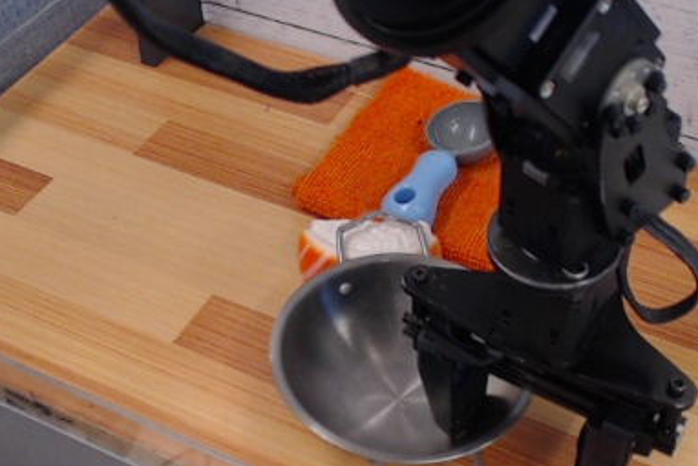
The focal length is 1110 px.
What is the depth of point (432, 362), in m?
0.382
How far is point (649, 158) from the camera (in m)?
0.289
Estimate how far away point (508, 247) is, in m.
0.326
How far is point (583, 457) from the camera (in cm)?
36.9
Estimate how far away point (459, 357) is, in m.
0.381
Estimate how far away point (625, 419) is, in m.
0.354
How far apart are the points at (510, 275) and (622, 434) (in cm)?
7.2
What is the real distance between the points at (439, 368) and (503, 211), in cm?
8.1
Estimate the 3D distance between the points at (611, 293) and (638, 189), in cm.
7.5
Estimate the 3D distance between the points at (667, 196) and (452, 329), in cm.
9.6
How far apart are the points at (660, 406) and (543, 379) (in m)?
0.043
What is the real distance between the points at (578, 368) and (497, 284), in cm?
4.0
